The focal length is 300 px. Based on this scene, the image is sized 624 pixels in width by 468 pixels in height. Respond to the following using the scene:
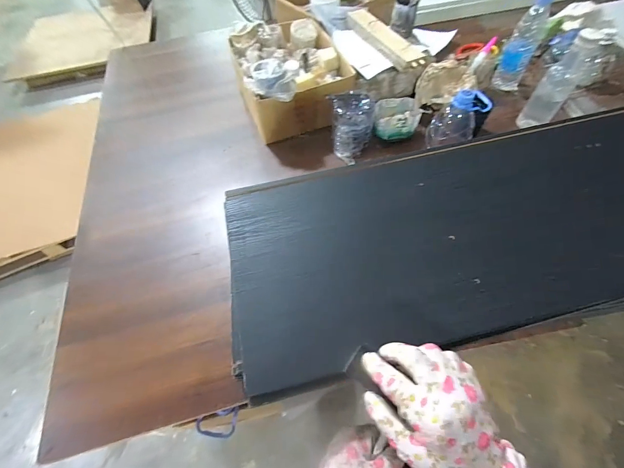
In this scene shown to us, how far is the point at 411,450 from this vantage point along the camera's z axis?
244mm

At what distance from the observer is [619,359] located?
3.791 ft

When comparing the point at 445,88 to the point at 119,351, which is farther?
the point at 445,88

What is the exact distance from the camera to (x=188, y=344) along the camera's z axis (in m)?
0.489

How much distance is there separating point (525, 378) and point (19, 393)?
78.15 inches

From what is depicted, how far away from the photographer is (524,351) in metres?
1.139

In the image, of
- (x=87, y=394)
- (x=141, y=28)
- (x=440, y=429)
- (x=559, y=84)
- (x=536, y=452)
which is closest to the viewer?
(x=440, y=429)

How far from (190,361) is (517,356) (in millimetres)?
1209

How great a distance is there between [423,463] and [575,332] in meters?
1.428

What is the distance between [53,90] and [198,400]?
8.143 ft

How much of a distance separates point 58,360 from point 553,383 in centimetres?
147.9

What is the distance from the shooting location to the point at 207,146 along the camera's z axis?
70.4 centimetres

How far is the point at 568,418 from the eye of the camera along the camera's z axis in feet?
3.439

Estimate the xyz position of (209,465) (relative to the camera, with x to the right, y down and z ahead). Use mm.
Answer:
(-360, 810, 1039)

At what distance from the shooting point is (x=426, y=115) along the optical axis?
29.69 inches

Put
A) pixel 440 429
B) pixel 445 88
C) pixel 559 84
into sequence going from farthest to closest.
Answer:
pixel 445 88, pixel 559 84, pixel 440 429

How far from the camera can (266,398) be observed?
1.019 ft

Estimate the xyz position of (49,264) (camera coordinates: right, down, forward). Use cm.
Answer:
(-128.8, 14.6, 144.7)

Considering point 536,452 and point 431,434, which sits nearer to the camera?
point 431,434

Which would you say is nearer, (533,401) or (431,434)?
(431,434)

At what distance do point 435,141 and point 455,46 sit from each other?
44.0 cm

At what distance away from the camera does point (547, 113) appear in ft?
2.142

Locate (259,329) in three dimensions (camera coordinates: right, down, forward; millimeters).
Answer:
(-61, 110, 345)
